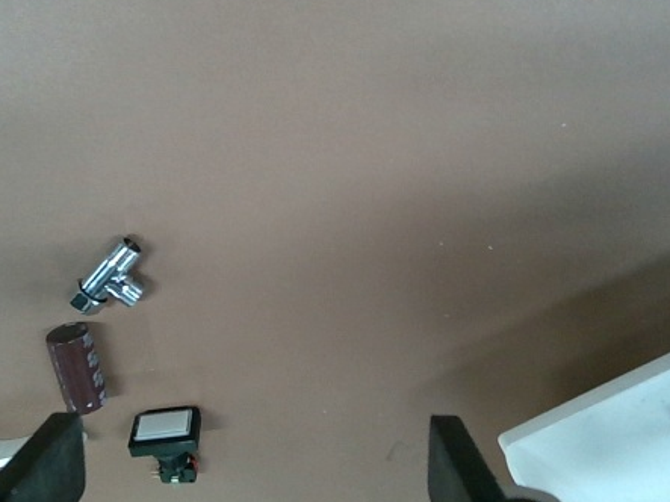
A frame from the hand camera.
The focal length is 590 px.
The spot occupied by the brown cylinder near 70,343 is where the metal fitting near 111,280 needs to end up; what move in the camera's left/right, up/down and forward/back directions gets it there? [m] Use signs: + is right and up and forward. [-0.031, -0.045, 0.007]
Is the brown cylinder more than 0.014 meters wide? yes
